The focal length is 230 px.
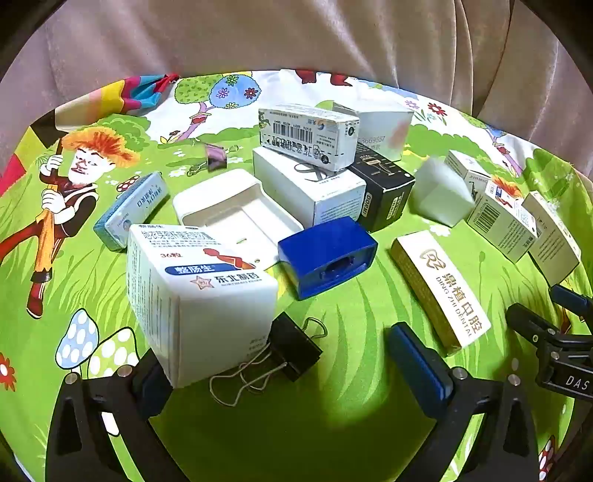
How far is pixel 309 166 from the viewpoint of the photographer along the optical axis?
144 mm

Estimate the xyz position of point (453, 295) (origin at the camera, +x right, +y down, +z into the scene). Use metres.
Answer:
(0.090, 0.022, 0.105)

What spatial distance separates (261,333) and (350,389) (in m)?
0.054

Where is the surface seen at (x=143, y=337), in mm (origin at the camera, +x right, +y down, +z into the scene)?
(-86, 47, 106)

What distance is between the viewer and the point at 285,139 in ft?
0.464

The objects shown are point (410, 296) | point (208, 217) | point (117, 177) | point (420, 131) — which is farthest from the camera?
point (420, 131)

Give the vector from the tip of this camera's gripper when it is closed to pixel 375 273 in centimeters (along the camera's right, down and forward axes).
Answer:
(5.1, -2.4, 0.5)

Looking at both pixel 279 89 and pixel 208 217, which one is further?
pixel 279 89

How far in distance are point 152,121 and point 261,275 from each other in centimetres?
39.6

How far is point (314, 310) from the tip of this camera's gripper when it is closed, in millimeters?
16

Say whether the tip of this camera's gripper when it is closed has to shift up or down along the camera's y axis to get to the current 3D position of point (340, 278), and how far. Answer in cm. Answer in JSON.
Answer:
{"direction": "up", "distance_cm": 2.2}

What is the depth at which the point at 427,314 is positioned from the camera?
11.6 cm

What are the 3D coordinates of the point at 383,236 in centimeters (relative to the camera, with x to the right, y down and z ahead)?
(6.5, -1.4, 15.4)

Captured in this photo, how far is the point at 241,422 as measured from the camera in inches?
3.32

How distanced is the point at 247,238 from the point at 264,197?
0.104 ft

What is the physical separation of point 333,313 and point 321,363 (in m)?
0.029

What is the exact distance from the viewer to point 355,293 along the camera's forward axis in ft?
0.417

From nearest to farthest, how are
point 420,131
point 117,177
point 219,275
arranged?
1. point 219,275
2. point 117,177
3. point 420,131

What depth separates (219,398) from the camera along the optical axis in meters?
0.091

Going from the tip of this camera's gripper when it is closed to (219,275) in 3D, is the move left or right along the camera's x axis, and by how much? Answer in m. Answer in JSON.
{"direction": "left", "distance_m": 0.023}

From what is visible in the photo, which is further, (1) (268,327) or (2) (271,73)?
(2) (271,73)

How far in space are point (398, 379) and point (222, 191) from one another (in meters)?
0.156

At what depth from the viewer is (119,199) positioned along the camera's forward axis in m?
0.143

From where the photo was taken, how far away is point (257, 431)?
82 mm

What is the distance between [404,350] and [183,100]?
49.4 centimetres

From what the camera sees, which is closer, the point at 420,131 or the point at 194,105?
the point at 420,131

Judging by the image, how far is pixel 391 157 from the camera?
0.216 metres
